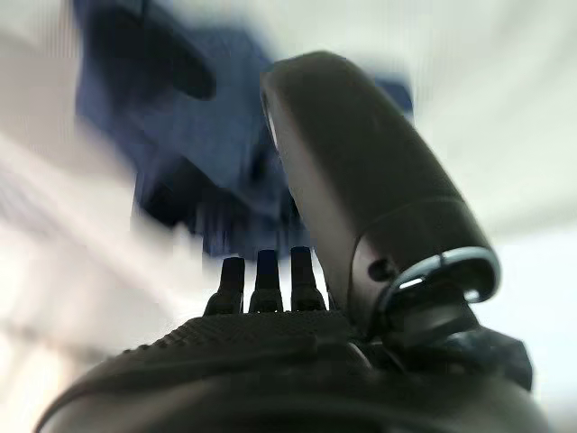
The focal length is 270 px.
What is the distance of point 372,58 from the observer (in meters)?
0.22

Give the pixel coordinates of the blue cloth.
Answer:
(180, 152)
